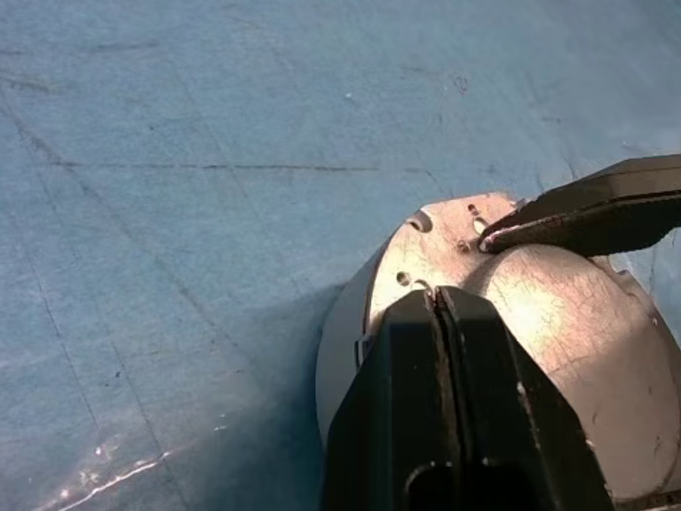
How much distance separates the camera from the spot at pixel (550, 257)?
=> about 0.124 m
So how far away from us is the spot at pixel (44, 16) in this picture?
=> about 0.162 m
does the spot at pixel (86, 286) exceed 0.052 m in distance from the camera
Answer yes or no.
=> yes
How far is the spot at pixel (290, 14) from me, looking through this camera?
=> about 0.214 m
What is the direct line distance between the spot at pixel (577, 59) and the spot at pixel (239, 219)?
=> about 0.248 m
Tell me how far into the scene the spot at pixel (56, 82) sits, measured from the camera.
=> about 0.153 m
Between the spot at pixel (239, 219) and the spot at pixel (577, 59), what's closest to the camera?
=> the spot at pixel (239, 219)
